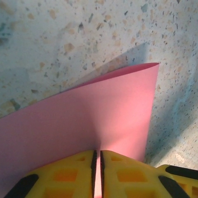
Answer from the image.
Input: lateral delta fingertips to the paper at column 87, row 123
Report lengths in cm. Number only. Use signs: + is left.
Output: 0.5
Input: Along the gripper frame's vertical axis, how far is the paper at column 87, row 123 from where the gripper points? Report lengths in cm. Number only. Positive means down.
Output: -2.7
